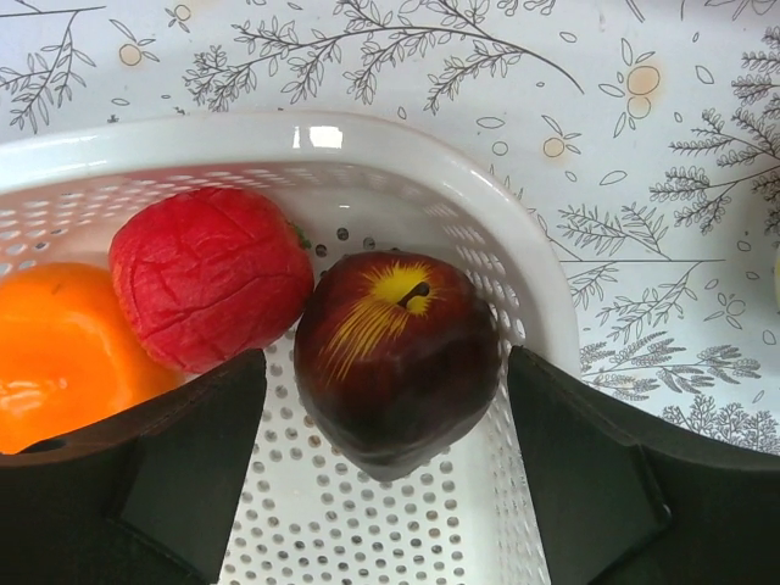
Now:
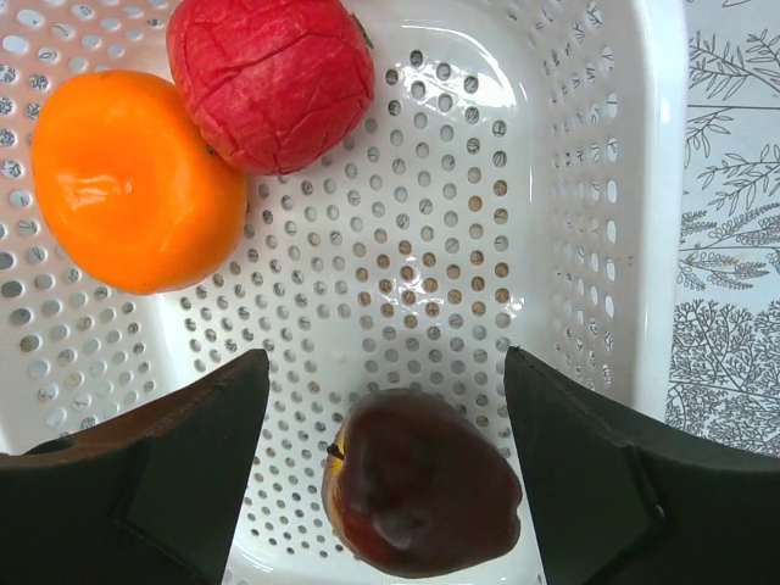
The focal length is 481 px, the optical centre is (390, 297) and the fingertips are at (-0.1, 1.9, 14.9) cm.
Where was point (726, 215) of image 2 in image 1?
[622, 344]
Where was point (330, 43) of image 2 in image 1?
[276, 281]
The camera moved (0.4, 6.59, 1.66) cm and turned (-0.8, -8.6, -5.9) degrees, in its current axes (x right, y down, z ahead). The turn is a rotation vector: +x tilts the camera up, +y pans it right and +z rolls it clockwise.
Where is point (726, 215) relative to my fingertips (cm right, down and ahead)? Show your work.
Same point in image 1: (622, 344)
Lens distortion: small
Corrected for the turn = (622, 344) rotated by (0.8, 8.6, 5.9) degrees = (712, 371)
Disparity in y = 371 - 215 = 156 px
Pixels from centre = 371 - 297 = 74 px
Depth = (focal length * move down - pixels from centre * move ahead) / disparity = (481 * 6.59 - 74 * 1.66) / 156 = (3169.79 - 122.84) / 156 = 3046.95 / 156 = 19.5 cm
Right of the camera: about 13.8 cm
Down from the camera: about -3.4 cm
From the fingertips = (right, down, depth) - fingertips = (13.8, -3.4, 19.5) - (-0.1, 1.9, 14.9) = (13.9, -5.3, 4.6) cm
Between the fingers? no
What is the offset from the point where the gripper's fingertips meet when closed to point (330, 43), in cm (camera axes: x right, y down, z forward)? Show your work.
Same point in image 1: (276, 281)
Lens distortion: small
Corrected for the turn = (276, 281) rotated by (0.8, 8.6, 5.9) degrees = (353, 267)
Disparity in y = 267 - 43 = 224 px
Pixels from centre = 267 - 297 = -30 px
Depth = (focal length * move down - pixels from centre * move ahead) / disparity = (481 * 6.59 - (-30) * 1.66) / 224 = (3169.79 - (-49.8)) / 224 = 3219.59 / 224 = 14.4 cm
Right of the camera = (x - centre x) * depth / focal length = (330 - 390) * 14.4 / 481 = -1.8 cm
Down from the camera = (y - centre y) * depth / focal length = (43 - 297) * 14.4 / 481 = -7.6 cm
From the fingertips = (right, down, depth) - fingertips = (-1.8, -7.6, 14.4) - (-0.1, 1.9, 14.9) = (-1.7, -9.5, -0.5) cm
Between the fingers? no
